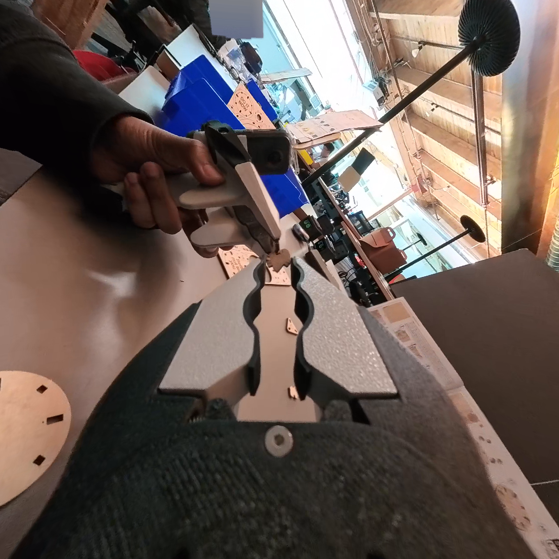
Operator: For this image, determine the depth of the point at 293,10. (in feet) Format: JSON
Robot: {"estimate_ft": 14.6}
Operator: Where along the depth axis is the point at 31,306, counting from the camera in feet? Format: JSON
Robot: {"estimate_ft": 0.4}
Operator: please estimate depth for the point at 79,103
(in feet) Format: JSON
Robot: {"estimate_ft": 0.5}
